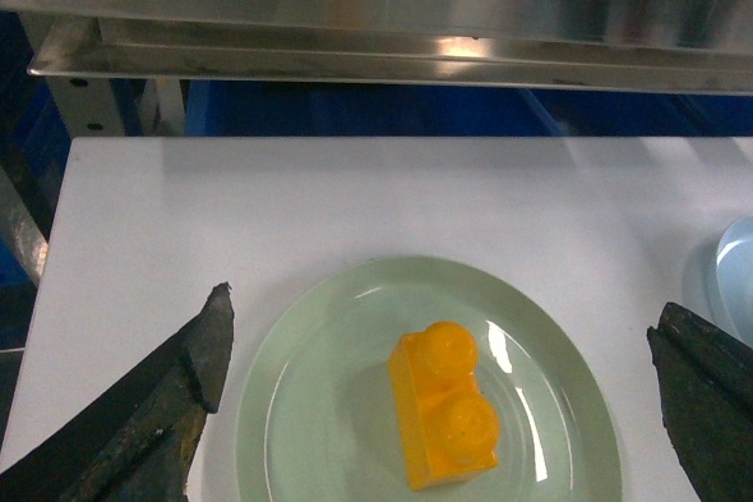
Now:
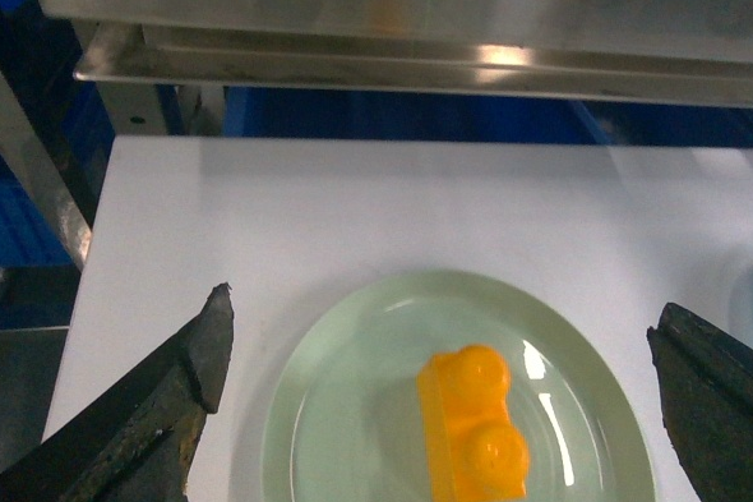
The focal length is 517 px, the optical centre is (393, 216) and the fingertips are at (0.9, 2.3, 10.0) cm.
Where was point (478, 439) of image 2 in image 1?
[449, 411]
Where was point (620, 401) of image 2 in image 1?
[585, 374]
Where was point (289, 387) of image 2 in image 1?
[259, 379]
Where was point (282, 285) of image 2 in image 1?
[250, 279]
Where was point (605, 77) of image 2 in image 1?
[557, 67]
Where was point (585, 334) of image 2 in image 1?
[548, 312]
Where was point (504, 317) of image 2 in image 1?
[470, 299]
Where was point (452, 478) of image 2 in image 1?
[426, 453]
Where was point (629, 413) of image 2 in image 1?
[594, 385]
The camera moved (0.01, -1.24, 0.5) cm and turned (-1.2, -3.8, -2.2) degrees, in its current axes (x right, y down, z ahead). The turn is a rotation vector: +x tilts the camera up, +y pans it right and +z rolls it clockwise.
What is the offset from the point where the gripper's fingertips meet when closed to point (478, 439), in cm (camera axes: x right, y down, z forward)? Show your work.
Match in image 1: (449, 411)
Lens distortion: small
Without the rotation = (449, 411) rotated by (1.2, 3.8, 2.2) degrees = (476, 403)
Parallax in y = 403 - 439 = -36 px
Pixels from centre = 403 - 216 = 187 px
Depth = (focal length · move down - pixels from centre · move ahead) / parallax = (517 · (-1.24) - 187 · 0.5) / (-36) = (-641.08 - 93.5) / (-36) = -734.58 / (-36) = 20.4 cm
Right of the camera = (x - centre x) · depth / focal length = (478 - 393) · 20.4 / 517 = 3.4 cm
Down from the camera = (y - centre y) · depth / focal length = (439 - 216) · 20.4 / 517 = 8.8 cm
From the fingertips = (right, down, depth) - fingertips = (3.4, 8.8, 20.4) - (0.9, 2.3, 10.0) = (2.5, 6.5, 10.4) cm
Would the fingertips close on that exact spot? no
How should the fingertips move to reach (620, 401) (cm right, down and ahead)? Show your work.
Match in image 1: (585, 374)
Lens distortion: small
Without the rotation = (585, 374) rotated by (1.2, 3.8, 2.2) degrees = (617, 374)
Parallax in y = 374 - 401 = -27 px
Pixels from centre = 374 - 216 = 158 px
Depth = (focal length · move down - pixels from centre · move ahead) / parallax = (517 · (-1.24) - 158 · 0.5) / (-27) = (-641.08 - 79) / (-27) = -720.08 / (-27) = 26.7 cm
Right of the camera ≈ 11.9 cm
Down from the camera ≈ 9.7 cm
From the fingertips = (right, down, depth) - fingertips = (11.9, 9.7, 26.7) - (0.9, 2.3, 10.0) = (11.0, 7.4, 16.7) cm
Would the fingertips close on that exact spot? no
